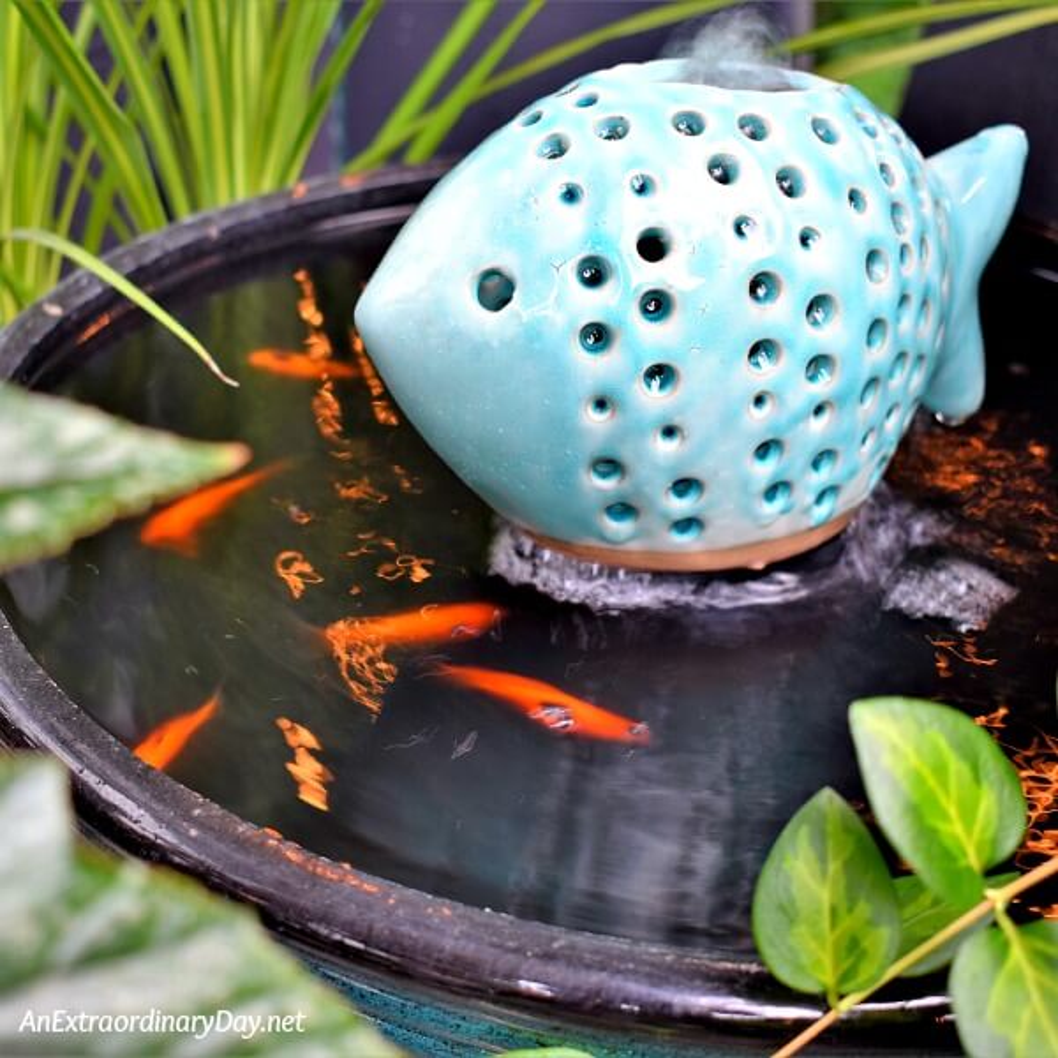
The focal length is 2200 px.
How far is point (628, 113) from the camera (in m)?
0.579
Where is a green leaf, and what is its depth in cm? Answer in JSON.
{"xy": [938, 792], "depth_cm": 42.1}
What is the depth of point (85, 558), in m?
0.632
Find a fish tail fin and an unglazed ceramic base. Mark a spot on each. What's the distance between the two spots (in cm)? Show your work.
Fish tail fin: at (968, 256), depth: about 65.6 cm
Unglazed ceramic base: at (704, 558), depth: about 60.8 cm
Gap across the image: about 12.2 cm
Depth gap = 65.6 - 60.8 = 4.8 cm
Total distance = sqrt(gap across the image^2 + depth gap^2) = sqrt(12.2^2 + 4.8^2) = 13.1 cm
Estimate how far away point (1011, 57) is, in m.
0.870
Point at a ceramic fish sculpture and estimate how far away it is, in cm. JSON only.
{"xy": [690, 309], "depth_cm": 56.5}
